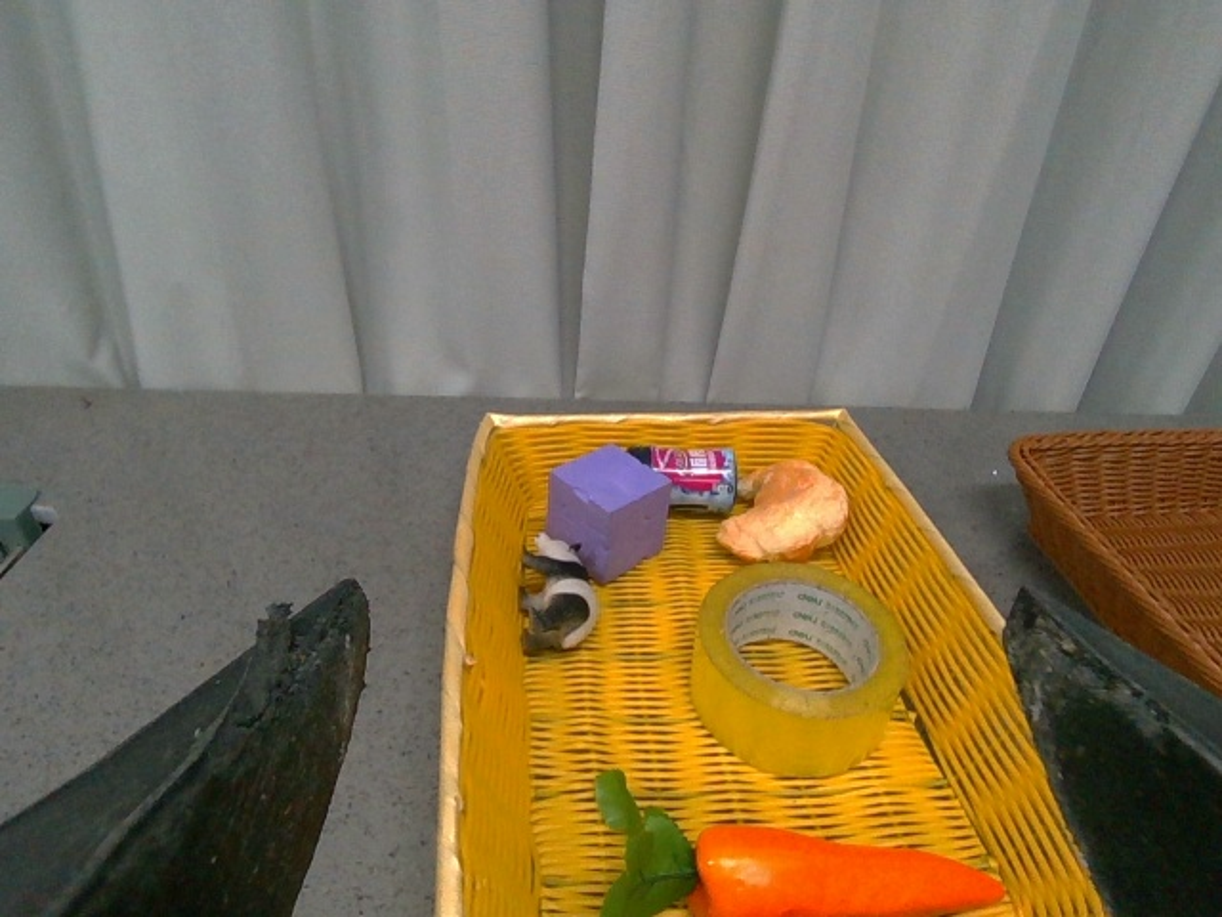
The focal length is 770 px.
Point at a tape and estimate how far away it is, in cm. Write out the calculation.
Pixel: (791, 730)
Endpoints: (698, 630), (890, 709)
Size in the image = sqrt((890 - 698)**2 + (709 - 630)**2) = 208 px
Physical size ~ 10.1 cm
Distance = focal length * physical size / size in the image = 770 * 10.1 / 208 = 37.4 cm
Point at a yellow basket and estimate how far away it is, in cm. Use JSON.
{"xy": [951, 784], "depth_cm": 38.7}
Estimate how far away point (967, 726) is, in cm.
39.0
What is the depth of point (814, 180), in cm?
60.6
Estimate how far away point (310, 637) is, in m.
0.084
